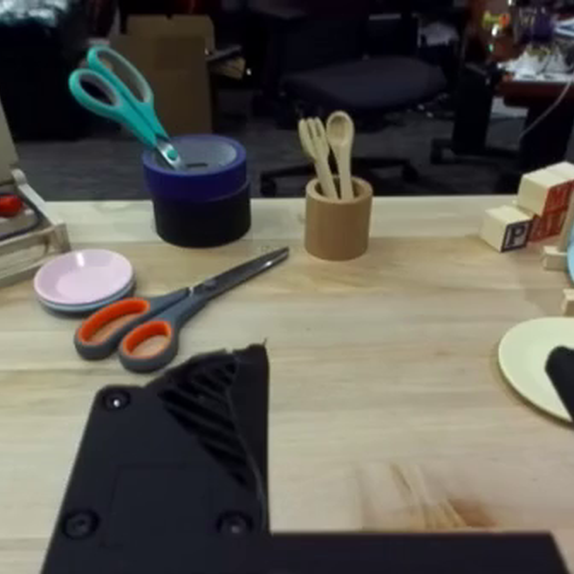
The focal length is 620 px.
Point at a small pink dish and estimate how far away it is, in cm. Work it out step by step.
Pixel: (86, 275)
Edges: (35, 276), (130, 276)
Span in pixels = 130 − 35 = 95 px
True span ≈ 7.9 cm
Depth = focal length × true span ÷ span in pixels = 620 × 7.9 ÷ 95 = 51.6 cm
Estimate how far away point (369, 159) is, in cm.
273.6
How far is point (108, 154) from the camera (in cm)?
298.2
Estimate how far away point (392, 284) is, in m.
0.529
